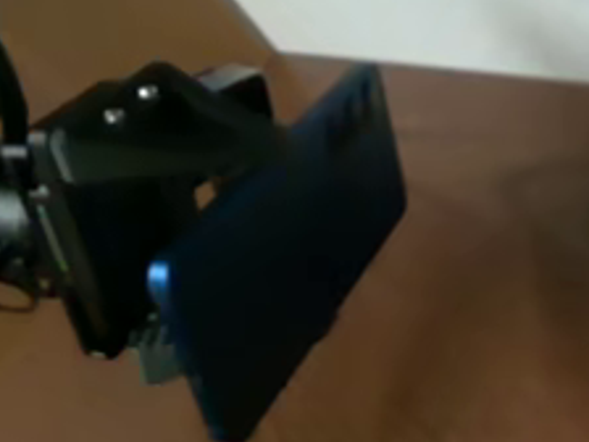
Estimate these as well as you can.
Checking the point at x=379, y=264 against the point at x=56, y=182, the one with less depth is the point at x=56, y=182.
The distance from the camera to the point at x=582, y=401 is 0.44 m.
The camera's distance to the point at x=261, y=132 comes out to 0.30 m.
Judging by eye, the point at x=106, y=388 is 0.77 m from the camera.
distance from the point at x=106, y=388 to the point at x=261, y=132 is roughly 0.53 m
In camera coordinates, the point at x=516, y=140 has a depth of 0.62 m.
From the viewpoint of this photo, the point at x=408, y=30 is 0.76 m away.
